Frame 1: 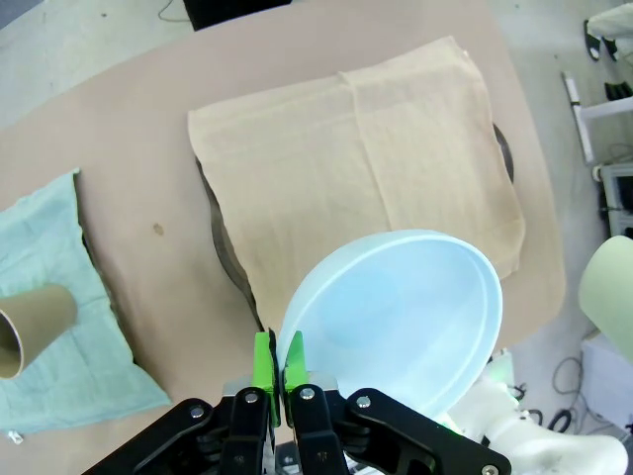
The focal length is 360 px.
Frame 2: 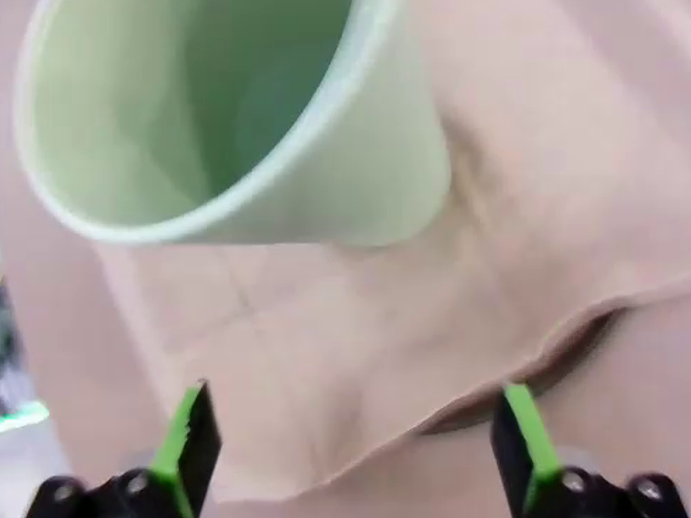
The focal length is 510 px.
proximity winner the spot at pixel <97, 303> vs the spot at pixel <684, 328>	The spot at pixel <684, 328>
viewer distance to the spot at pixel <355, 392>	229 mm
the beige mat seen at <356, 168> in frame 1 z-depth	448 mm
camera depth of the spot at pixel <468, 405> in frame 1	615 mm
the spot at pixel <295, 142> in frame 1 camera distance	434 mm
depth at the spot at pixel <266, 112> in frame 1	416 mm
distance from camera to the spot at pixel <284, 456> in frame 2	233 mm
